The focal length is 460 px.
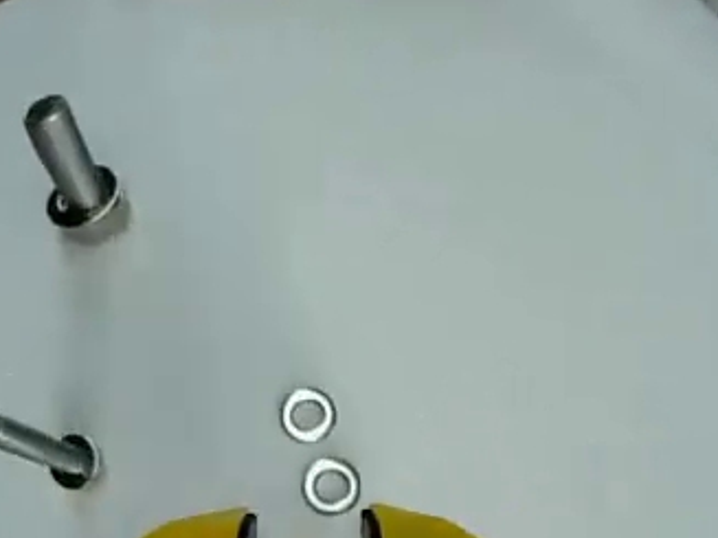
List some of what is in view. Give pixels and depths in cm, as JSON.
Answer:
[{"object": "white table", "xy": [541, 220], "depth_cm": 21.9}, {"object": "thin stud", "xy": [34, 440], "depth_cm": 9.5}, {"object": "thicker threaded stud", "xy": [73, 163], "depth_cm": 15.3}]

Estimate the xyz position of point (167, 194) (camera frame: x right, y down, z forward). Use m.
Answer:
(-0.088, -0.036, 0.203)

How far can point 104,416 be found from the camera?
5.71 inches

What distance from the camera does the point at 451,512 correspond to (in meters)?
0.143

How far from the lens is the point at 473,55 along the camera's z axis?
300 millimetres

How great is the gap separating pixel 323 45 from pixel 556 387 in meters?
0.248

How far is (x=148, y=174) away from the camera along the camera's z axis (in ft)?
0.687

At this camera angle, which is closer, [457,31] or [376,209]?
[376,209]

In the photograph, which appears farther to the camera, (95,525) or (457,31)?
(457,31)

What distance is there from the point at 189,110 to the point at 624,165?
0.263 metres

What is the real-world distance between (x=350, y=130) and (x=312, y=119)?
0.069 feet

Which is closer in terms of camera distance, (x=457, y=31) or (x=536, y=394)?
(x=536, y=394)

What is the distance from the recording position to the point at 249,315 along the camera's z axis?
0.573 feet

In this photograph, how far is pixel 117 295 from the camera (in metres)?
0.172

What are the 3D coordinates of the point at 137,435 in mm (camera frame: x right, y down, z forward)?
(-77, 59, 143)

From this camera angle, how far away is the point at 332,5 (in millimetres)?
324

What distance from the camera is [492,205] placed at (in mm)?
220

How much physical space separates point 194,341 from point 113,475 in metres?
0.059
